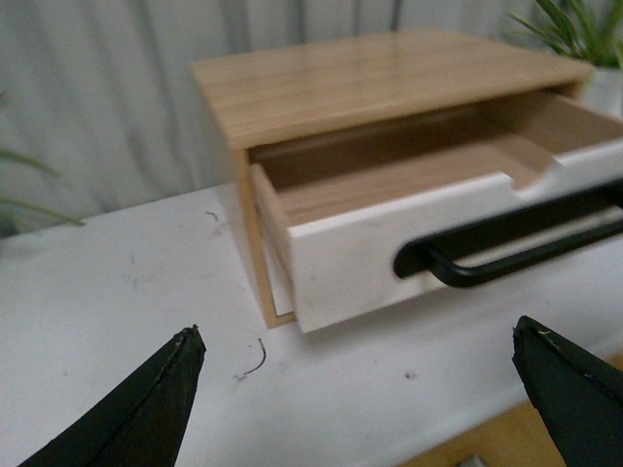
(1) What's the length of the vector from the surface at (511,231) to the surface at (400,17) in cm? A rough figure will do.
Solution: 47 cm
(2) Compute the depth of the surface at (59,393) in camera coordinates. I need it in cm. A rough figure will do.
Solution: 36 cm
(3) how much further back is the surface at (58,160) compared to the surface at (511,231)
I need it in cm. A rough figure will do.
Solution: 28 cm
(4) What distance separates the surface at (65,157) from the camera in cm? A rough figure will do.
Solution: 53 cm
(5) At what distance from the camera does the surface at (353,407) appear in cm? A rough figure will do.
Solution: 33 cm
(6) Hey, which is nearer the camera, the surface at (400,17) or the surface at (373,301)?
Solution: the surface at (373,301)
